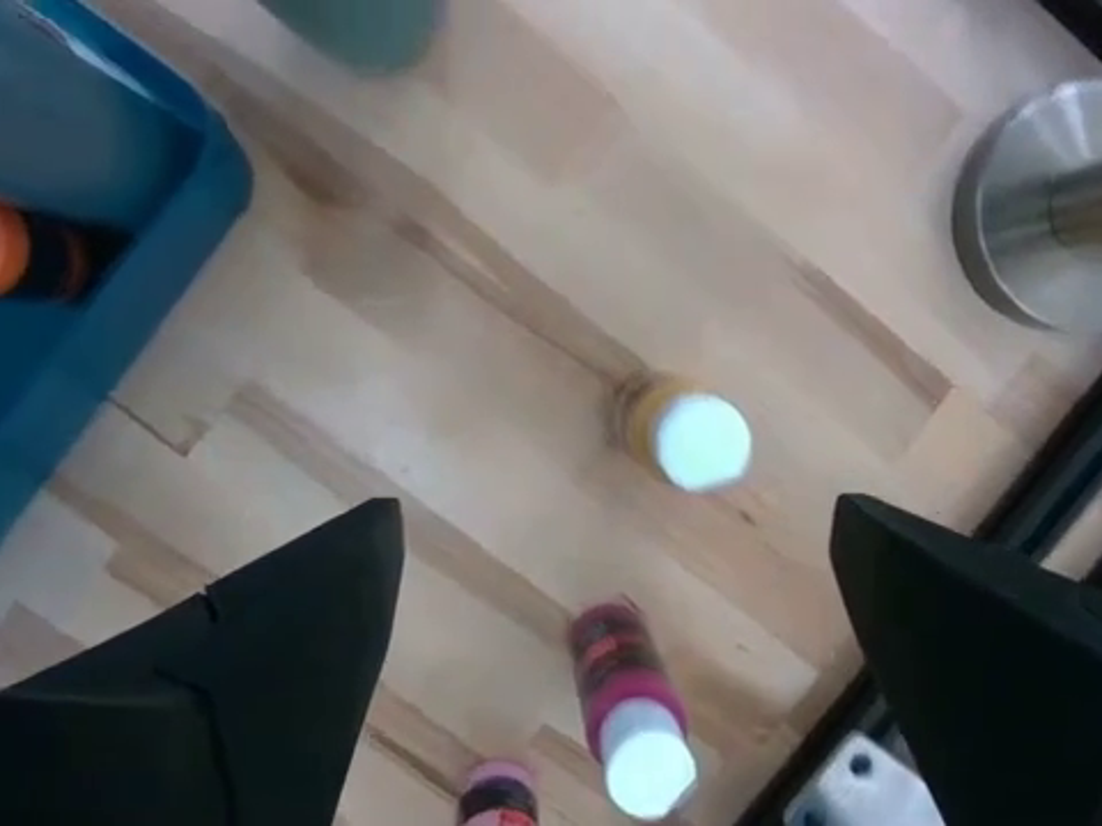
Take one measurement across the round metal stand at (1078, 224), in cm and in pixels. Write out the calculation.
Physical span ≈ 9.8 cm
Edges: (1063, 85), (1090, 332)
Span in the image = √((1090 - 1063)² + (332 - 85)²) = 248 px
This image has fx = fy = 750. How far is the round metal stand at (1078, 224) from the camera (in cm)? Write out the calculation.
Depth = focal length · physical span / span in the image = 750 · 9.8 / 248 = 29.6 cm
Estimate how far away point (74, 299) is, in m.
0.26
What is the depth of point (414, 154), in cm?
29.5
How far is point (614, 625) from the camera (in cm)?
29.5
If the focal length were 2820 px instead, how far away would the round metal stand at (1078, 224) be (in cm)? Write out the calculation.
Depth = focal length · physical span / span in the image = 2820 · 9.8 / 248 = 111.4 cm
